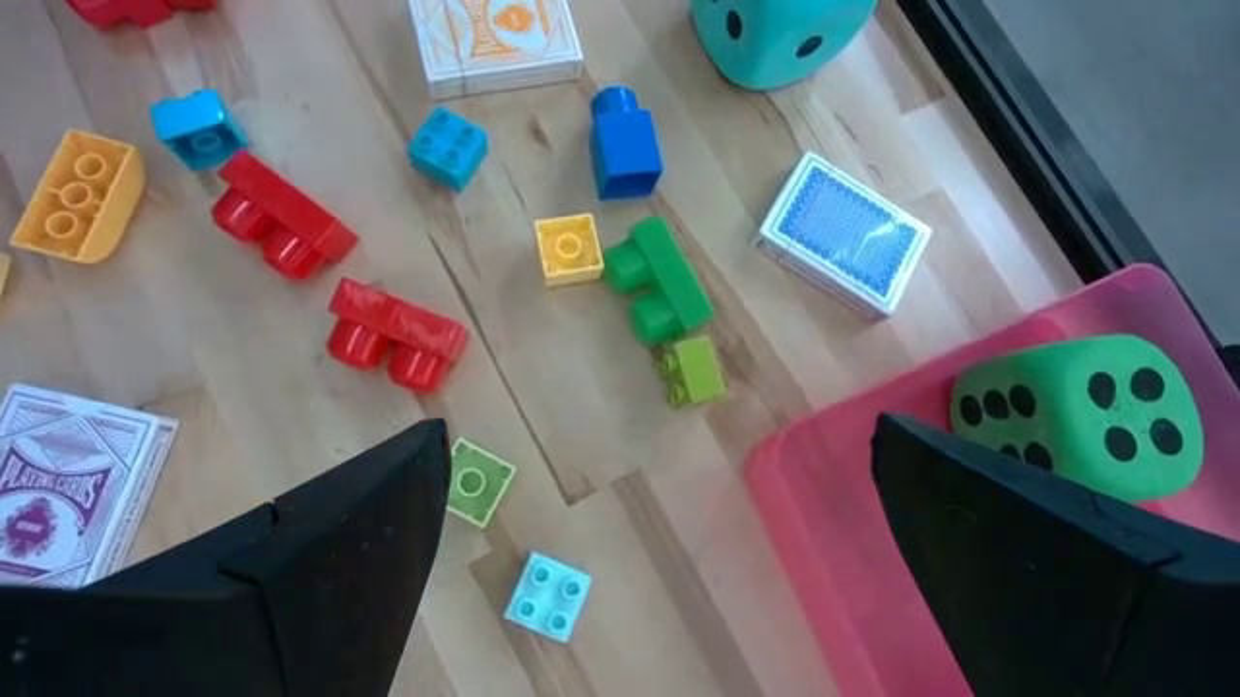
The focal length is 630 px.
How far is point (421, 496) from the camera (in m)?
0.092
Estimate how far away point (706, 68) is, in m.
0.403
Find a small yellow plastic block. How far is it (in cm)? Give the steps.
Position in the image: (84, 202)
Edges: (57, 256), (114, 142)
Size in the image = √((114 - 57)² + (256 - 142)²) = 127 px
Physical size ≈ 6.3 cm
Distance = focal length × physical size / size in the image = 630 × 6.3 / 127 = 31.3 cm
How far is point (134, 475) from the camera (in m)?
0.285
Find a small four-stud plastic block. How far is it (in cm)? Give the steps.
Position in the image: (553, 587)
Edges: (535, 629), (563, 563)
Size in the image = √((563 - 535)² + (629 - 563)²) = 72 px
Physical size ≈ 3.2 cm
Distance = focal length × physical size / size in the image = 630 × 3.2 / 72 = 28.0 cm
